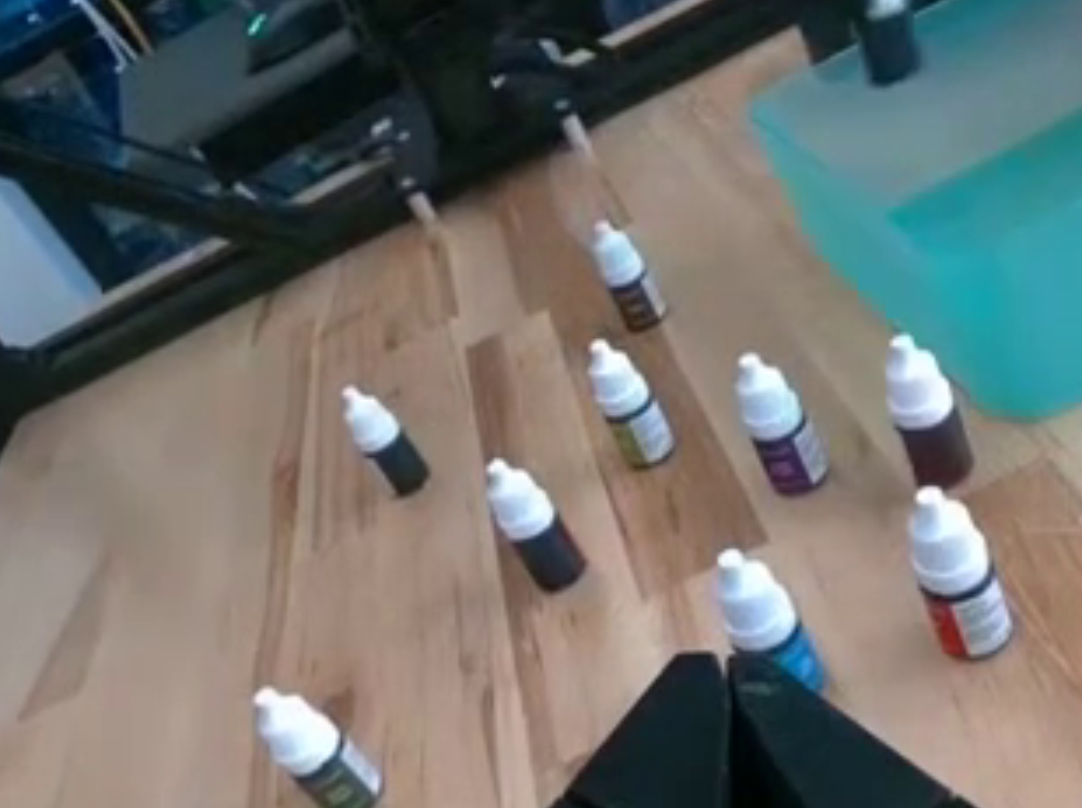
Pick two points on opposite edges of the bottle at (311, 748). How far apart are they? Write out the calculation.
True span ≈ 4.7 cm
Opposite edges: (257, 694), (368, 805)
Apparent span = √((368 − 257)² + (805 − 694)²) = 157 px
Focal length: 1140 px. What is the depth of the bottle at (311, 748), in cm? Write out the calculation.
Distance from the camera = focal length × true span ÷ apparent span = 1140 × 4.7 ÷ 157 = 34.1 cm
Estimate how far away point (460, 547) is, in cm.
42.2
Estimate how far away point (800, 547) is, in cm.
34.6
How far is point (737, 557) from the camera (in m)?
0.28
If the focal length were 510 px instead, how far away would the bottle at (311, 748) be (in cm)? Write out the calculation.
Distance from the camera = focal length × true span ÷ apparent span = 510 × 4.7 ÷ 157 = 15.3 cm
